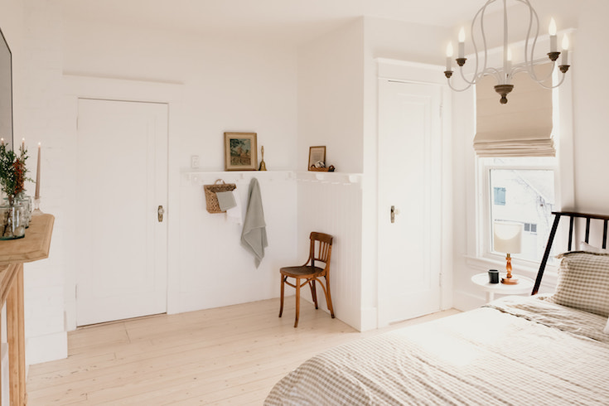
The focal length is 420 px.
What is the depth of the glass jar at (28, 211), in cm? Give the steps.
Endpoints: (24, 191), (25, 227)
Physical size ≈ 12.5 cm
Size in the image = √((25 - 24)² + (227 - 191)²) = 36 px
Depth = focal length · physical size / size in the image = 420 · 12.5 / 36 = 145.8 cm
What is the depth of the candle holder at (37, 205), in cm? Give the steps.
Endpoints: (35, 194), (40, 215)
Physical size ≈ 9.6 cm
Size in the image = √((40 - 35)² + (215 - 194)²) = 22 px
Depth = focal length · physical size / size in the image = 420 · 9.6 / 22 = 183.3 cm
